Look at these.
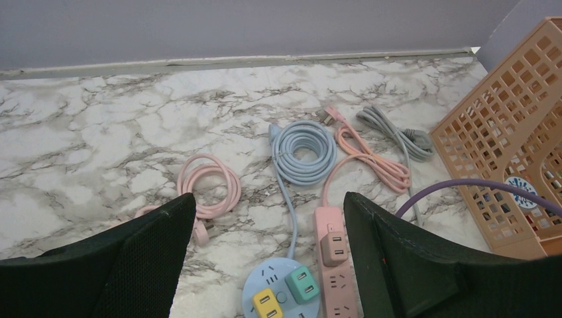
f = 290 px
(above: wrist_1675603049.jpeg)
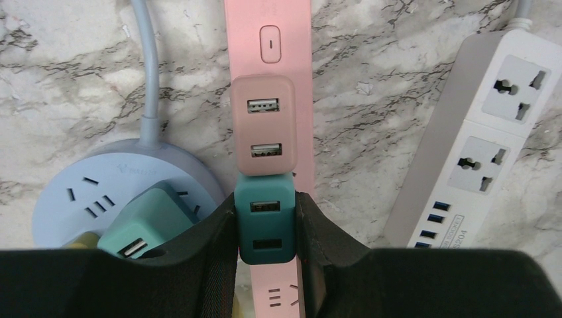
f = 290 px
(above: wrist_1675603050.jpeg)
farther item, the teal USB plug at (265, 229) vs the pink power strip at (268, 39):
The pink power strip.
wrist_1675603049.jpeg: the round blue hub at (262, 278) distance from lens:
403 mm.
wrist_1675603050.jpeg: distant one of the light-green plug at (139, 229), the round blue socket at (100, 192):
The round blue socket.
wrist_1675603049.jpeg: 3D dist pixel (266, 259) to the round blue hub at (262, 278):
26 mm.
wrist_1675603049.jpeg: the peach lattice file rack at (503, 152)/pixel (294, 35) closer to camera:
The peach lattice file rack at (503, 152).
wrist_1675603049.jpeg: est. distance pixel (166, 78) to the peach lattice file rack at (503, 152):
634 mm.
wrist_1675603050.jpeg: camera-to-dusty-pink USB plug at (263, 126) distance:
114 mm.
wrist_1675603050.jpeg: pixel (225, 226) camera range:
104 mm.
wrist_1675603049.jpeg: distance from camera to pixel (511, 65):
432 mm.
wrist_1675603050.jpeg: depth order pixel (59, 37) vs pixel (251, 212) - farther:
Pixel (59, 37).
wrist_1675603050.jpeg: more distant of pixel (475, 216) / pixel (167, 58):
Pixel (475, 216).
